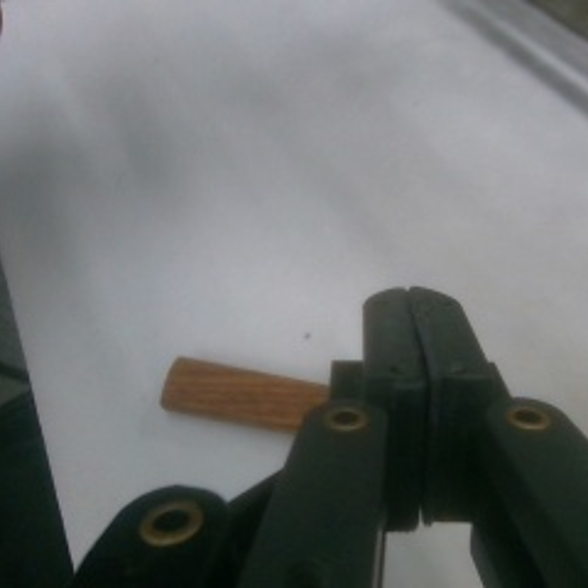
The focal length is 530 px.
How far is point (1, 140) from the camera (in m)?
0.240
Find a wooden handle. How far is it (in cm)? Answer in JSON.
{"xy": [231, 395], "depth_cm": 15.5}
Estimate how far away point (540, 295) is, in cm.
15.8
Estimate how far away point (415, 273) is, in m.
0.170
